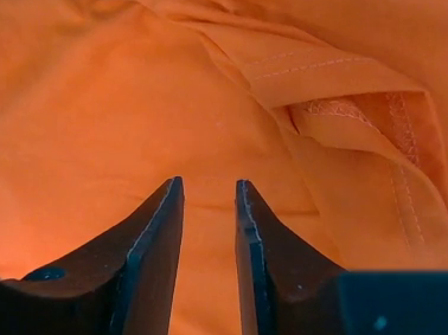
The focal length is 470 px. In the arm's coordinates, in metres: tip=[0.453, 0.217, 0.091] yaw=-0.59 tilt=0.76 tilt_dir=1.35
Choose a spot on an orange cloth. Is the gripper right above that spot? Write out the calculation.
Orange cloth: at (360, 31)
Going straight down, the gripper lands at: (262, 149)
Offset right in the image ≈ 0.041 m
Offset up in the image ≈ 0.053 m
Image right, in the arm's axes = (cos(yaw), sin(yaw)) = (cos(-0.59), sin(-0.59)) = (0.831, -0.556)
Image up, in the arm's axes = (-sin(yaw), cos(yaw)) = (0.556, 0.831)
Move = offset right · image right + offset up · image up = 0.041 · (0.831, -0.556) + 0.053 · (0.556, 0.831) = (0.064, 0.021) m
New position = tip + move = (0.453, 0.217) + (0.064, 0.021) = (0.517, 0.238) m
Length of the move = √(0.064² + 0.021²) = 0.067 m
Lined up (within 0.02 m)? 0.067 ≥ 0.02, so no
